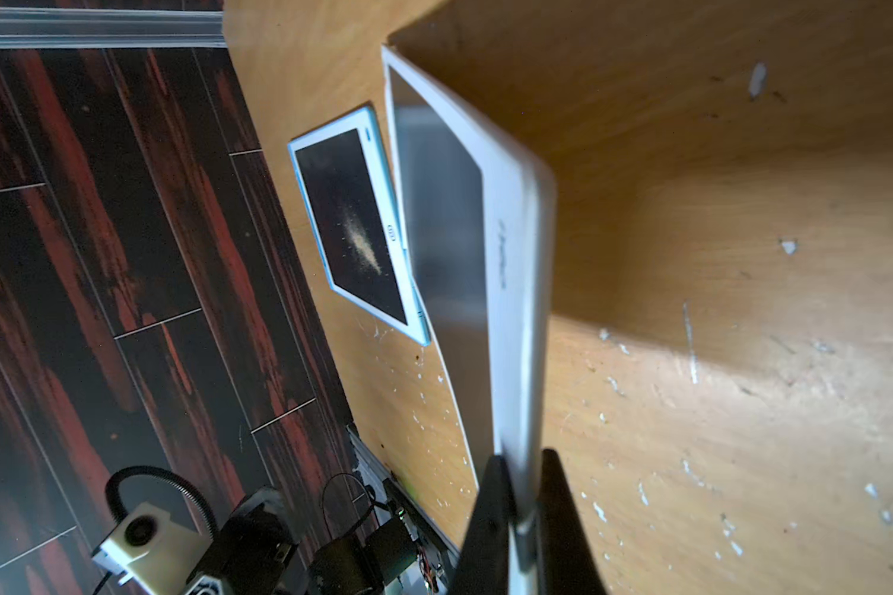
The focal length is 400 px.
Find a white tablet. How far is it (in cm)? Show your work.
Pixel: (339, 153)
Edge pixels: (329, 123), (378, 317)
Apparent span = sqrt((378 - 329)**2 + (317 - 123)**2) = 200 px
Physical span ~ 18.6 cm
Distance = focal length * physical span / apparent span = 400 * 18.6 / 200 = 37.2 cm
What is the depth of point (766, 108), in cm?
10.9
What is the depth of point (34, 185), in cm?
56.0
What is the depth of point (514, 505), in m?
0.081
